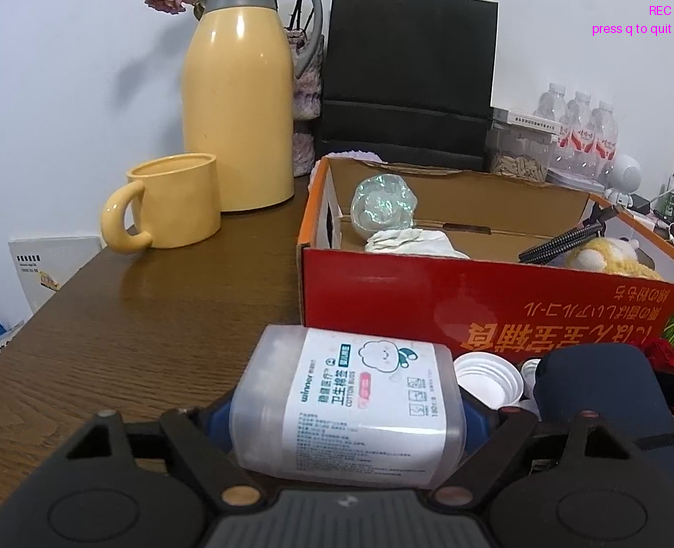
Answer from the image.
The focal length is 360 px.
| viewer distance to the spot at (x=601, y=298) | 17cm |
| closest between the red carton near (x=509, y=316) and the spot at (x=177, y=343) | the red carton near (x=509, y=316) |
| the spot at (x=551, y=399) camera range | 14cm |
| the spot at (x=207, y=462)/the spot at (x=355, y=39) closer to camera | the spot at (x=207, y=462) |
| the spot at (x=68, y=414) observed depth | 15cm |
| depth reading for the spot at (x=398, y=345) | 14cm |
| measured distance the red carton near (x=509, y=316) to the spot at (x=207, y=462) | 16cm |
